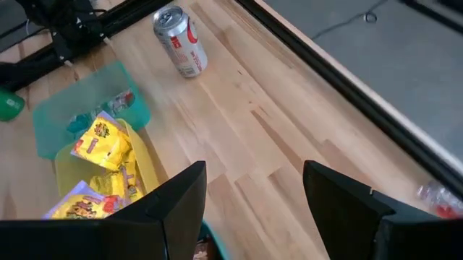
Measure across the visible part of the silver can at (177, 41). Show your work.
Physical size ≈ 6.0 cm
Edge pixels: (166, 49), (195, 31)
Apparent size = sqrt((195 - 166)^2 + (49 - 31)^2) = 34 px
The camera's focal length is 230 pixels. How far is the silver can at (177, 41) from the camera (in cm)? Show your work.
Distance from the camera = focal length * physical size / apparent size = 230 * 6.0 / 34 = 40.6 cm
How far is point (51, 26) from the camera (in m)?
0.514
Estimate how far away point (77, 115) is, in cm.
46.8
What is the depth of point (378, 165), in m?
0.336
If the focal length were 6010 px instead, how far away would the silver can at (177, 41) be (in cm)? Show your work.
Distance from the camera = focal length * physical size / apparent size = 6010 * 6.0 / 34 = 1060.6 cm
